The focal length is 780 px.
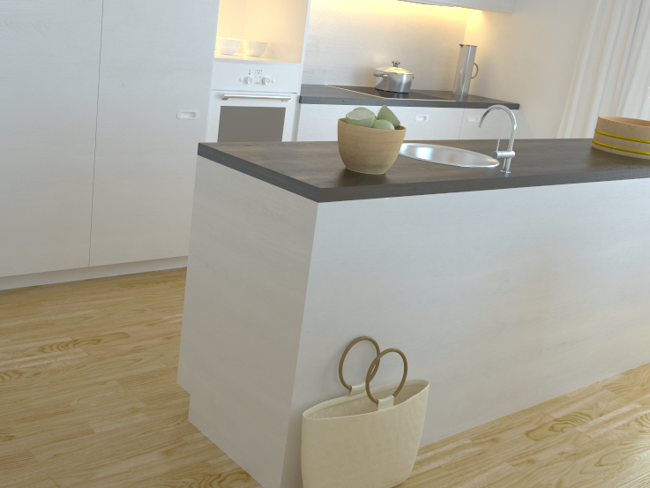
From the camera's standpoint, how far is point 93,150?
11.6 feet

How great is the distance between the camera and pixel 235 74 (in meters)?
3.94

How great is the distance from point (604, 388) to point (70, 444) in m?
2.23

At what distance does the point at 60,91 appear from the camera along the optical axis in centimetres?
334

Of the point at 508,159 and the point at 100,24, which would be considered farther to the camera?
the point at 100,24

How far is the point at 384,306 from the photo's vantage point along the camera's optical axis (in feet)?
7.79

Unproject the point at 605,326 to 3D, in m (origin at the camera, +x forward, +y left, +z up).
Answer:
(3.38, -1.18, -0.35)

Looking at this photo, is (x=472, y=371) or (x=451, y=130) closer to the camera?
(x=472, y=371)

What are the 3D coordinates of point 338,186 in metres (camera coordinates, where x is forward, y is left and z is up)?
(2.10, -0.03, 0.15)

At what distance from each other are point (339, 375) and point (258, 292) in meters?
0.34

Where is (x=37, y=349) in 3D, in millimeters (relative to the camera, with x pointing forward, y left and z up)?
(3006, 1128, -416)

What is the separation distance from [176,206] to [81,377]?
4.20 feet

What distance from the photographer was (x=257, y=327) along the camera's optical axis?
2.32 m

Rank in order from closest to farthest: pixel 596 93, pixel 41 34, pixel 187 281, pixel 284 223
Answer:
pixel 284 223
pixel 187 281
pixel 41 34
pixel 596 93

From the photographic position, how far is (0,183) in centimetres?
328

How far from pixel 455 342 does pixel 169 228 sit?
1.81 meters

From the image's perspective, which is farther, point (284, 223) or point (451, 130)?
point (451, 130)

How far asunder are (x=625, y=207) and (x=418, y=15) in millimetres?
2780

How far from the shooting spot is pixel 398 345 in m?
2.48

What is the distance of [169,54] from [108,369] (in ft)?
5.07

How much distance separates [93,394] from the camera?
8.98 ft

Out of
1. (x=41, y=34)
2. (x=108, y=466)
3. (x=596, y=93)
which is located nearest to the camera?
(x=108, y=466)

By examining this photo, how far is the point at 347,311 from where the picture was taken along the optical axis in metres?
2.27
